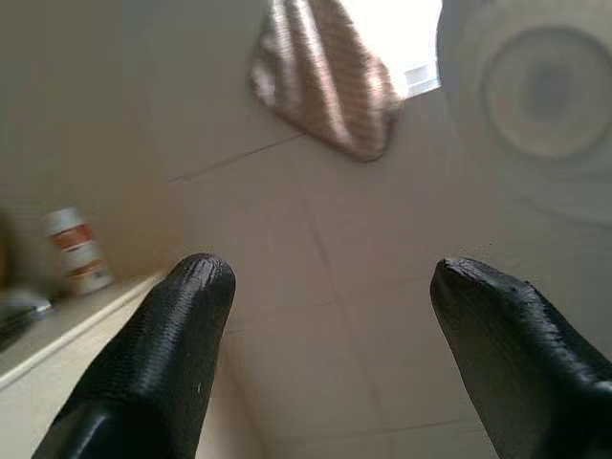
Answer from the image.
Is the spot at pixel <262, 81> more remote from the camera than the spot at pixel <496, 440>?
yep
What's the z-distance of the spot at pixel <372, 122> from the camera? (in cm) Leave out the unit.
48.7
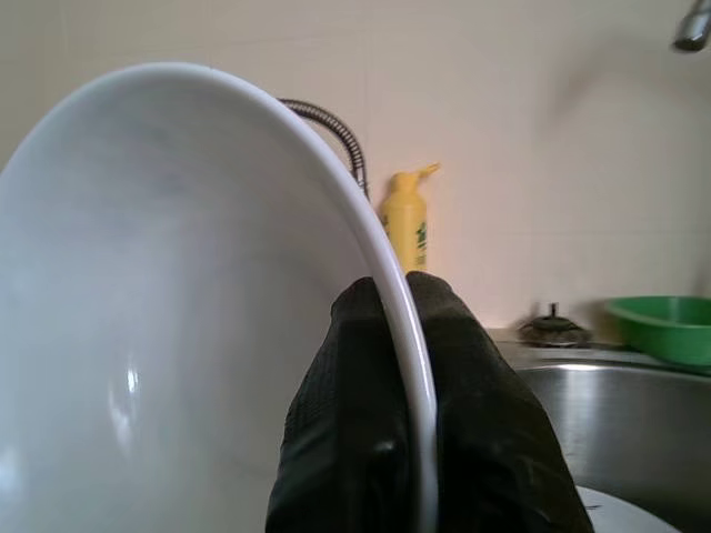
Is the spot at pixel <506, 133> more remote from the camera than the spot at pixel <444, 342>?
yep
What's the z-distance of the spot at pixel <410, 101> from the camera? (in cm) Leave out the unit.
52.3
